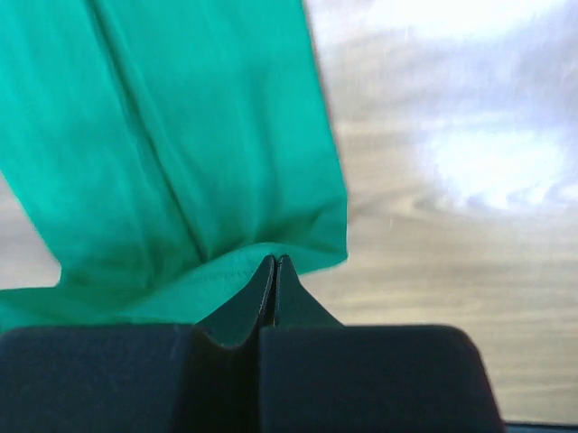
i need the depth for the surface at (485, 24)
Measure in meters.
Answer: 0.171 m.
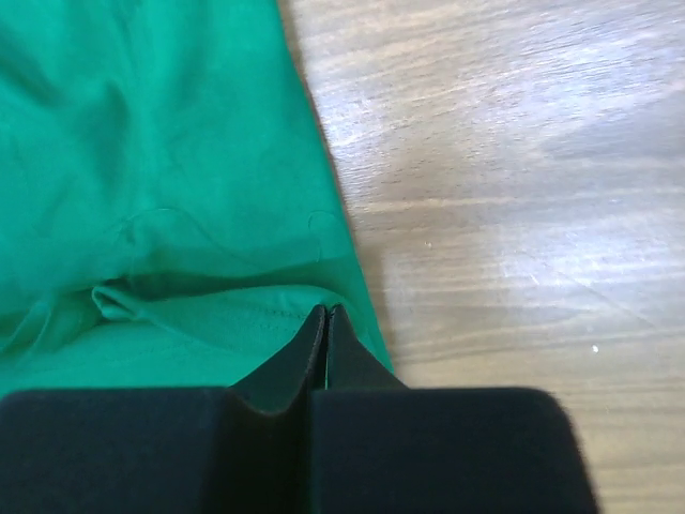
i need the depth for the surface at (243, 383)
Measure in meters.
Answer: 0.082 m.
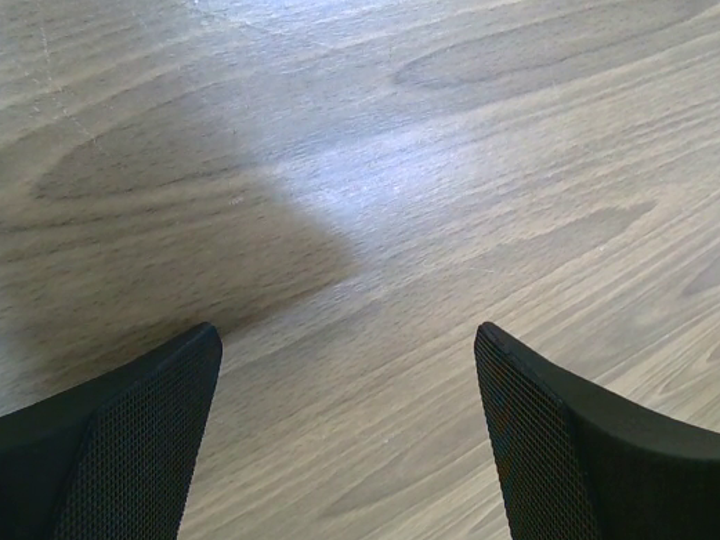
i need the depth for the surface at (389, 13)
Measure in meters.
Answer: 0.145 m.
